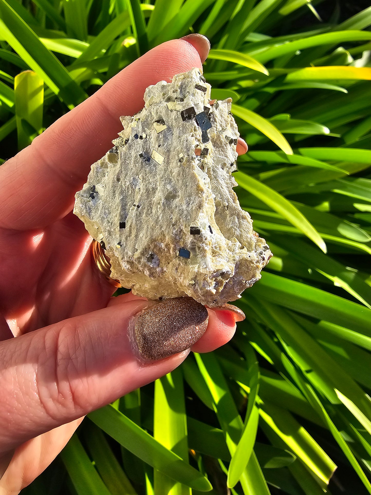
Tell me how far into the scene the gold ring at (103,263) sits, measured from the camera. I need it in centimetres. Leave out the unit.
Answer:
10.4
